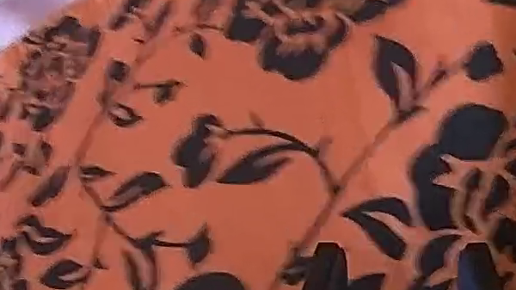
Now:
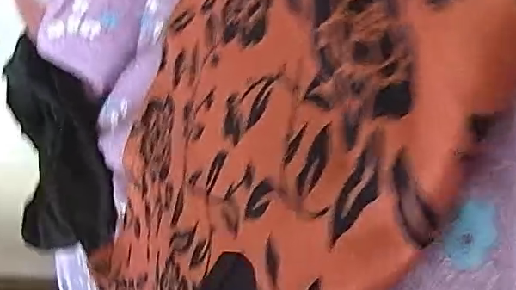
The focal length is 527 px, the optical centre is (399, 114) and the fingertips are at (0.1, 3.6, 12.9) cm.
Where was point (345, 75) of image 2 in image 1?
[461, 245]
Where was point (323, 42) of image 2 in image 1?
[450, 182]
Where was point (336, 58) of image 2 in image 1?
[468, 219]
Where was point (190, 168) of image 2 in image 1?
[93, 153]
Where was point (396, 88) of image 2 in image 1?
out of view
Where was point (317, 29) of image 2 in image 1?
[444, 157]
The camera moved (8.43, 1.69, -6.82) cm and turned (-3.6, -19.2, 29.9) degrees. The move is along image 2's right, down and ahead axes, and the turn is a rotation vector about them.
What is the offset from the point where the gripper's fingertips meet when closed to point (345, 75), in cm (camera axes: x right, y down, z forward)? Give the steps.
Same point in image 1: (461, 245)
Lens distortion: small
With the camera's turn undone = (461, 245) rotated by (3.6, 19.2, -29.9) degrees = (703, 123)
Disparity in x = 703 - 345 = 358 px
Pixels from centre = 703 - 399 = 304 px
Depth = (focal length · move right - pixels from centre · move ahead) / disparity = (527 · 8.43 - 304 · (-6.82)) / 358 = (4442.61 - (-2073.28)) / 358 = 6515.89 / 358 = 18.2 cm
Right of the camera = (x - centre x) · depth / focal length = (345 - 399) · 18.2 / 527 = -1.9 cm
Down from the camera = (y - centre y) · depth / focal length = (75 - 114) · 18.2 / 527 = -1.3 cm
Offset = (right, down, depth) - fingertips = (-1.9, -1.3, 18.2) - (0.1, 3.6, 12.9) = (-2.0, -4.9, 5.3) cm
Between the fingers? no
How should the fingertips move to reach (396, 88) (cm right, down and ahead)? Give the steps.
Same point in image 1: out of view, so can't triangulate
Depth by eye ≈ 16.5 cm
Right of the camera = (x - centre x) · depth / focal length = (396 - 399) · 16.5 / 527 = -0.1 cm
Down from the camera = (y - centre y) · depth / focal length = (88 - 114) · 16.5 / 527 = -0.8 cm
Offset = (right, down, depth) - fingertips = (-0.1, -0.8, 16.5) - (0.1, 3.6, 12.9) = (-0.2, -4.4, 3.6) cm
Between the fingers? no
